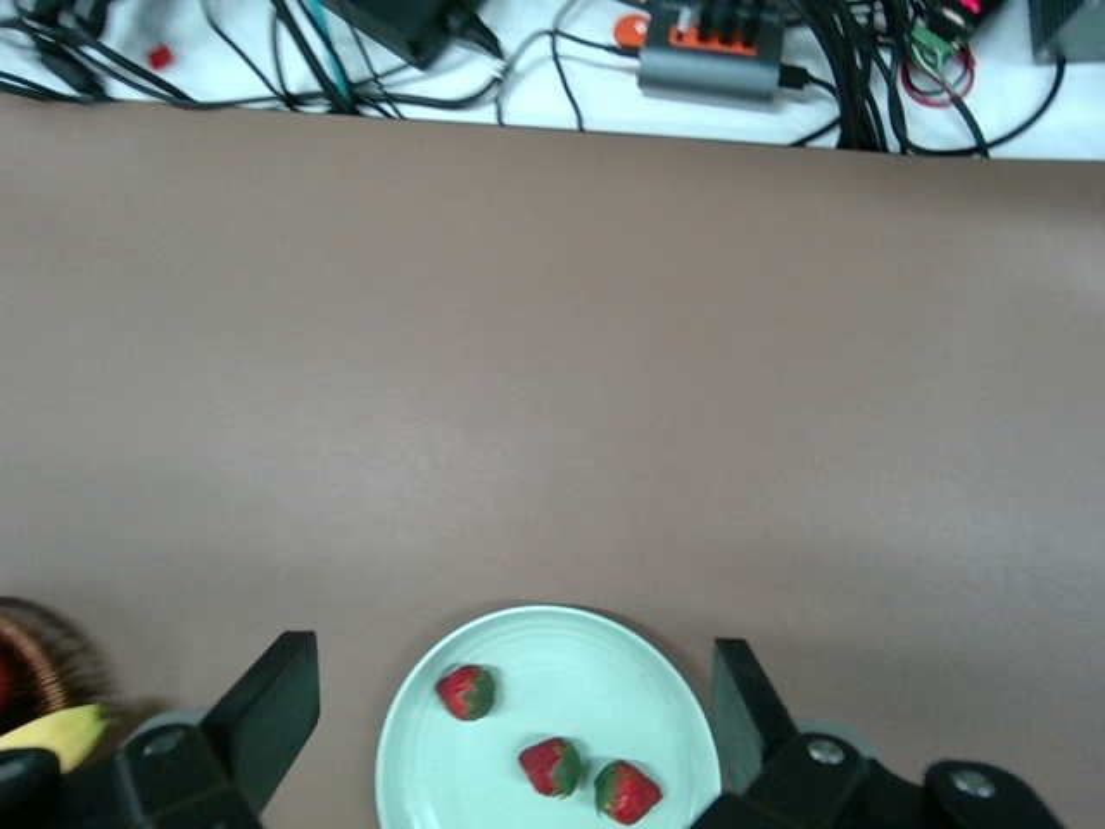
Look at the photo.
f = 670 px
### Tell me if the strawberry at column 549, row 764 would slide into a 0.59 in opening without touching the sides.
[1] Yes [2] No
2

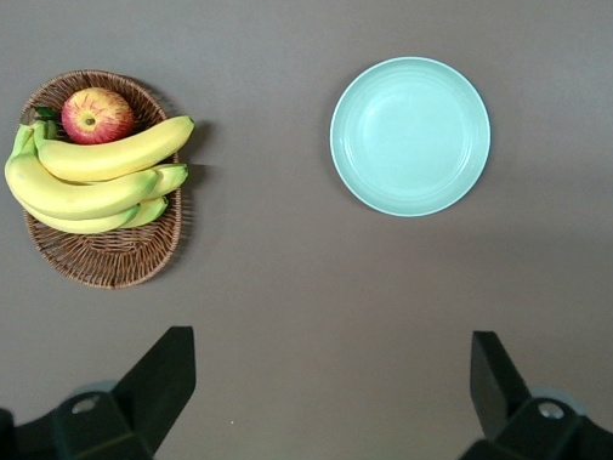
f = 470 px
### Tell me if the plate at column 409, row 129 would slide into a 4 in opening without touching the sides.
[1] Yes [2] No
2

